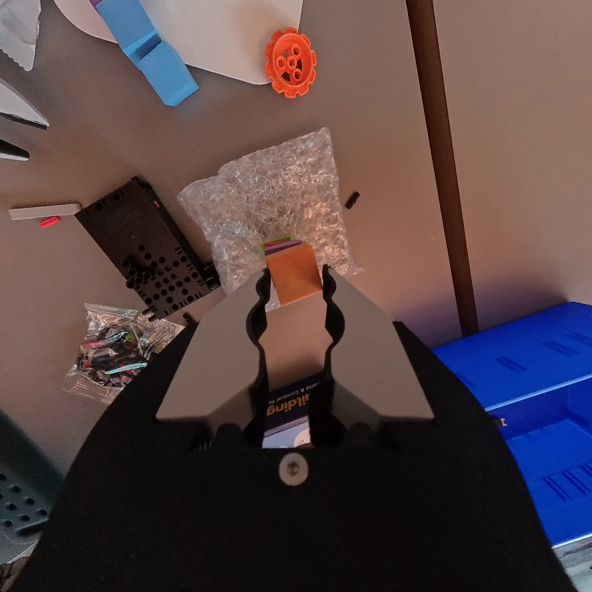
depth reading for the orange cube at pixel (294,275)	13.3 cm
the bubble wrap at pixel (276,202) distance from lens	21.3 cm
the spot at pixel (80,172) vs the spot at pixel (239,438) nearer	the spot at pixel (239,438)
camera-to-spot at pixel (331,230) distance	21.7 cm
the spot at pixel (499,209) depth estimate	24.9 cm
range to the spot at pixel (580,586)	188.6 cm
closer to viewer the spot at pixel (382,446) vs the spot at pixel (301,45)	the spot at pixel (382,446)
